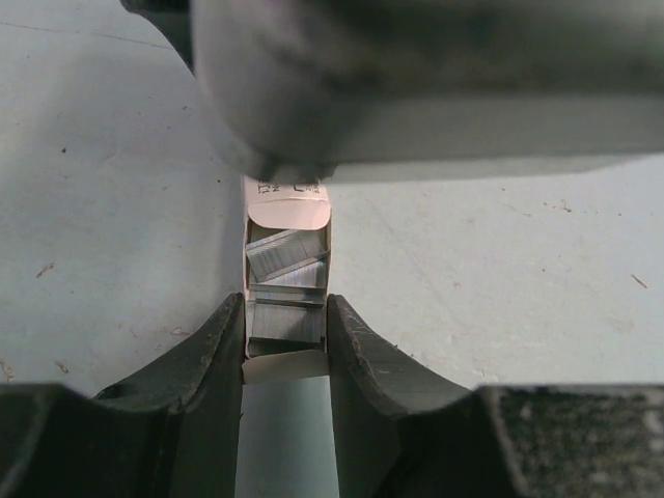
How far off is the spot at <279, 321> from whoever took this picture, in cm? 14.3 cm or so.
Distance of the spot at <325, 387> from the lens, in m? Looks like 0.151 m.
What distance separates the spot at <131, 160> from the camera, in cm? Estimated at 17.7 cm.
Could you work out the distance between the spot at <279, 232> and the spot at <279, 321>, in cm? About 2.9 cm apart.
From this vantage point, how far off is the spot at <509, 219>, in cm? The depth is 19.1 cm.
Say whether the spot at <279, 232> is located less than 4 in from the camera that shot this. Nope.
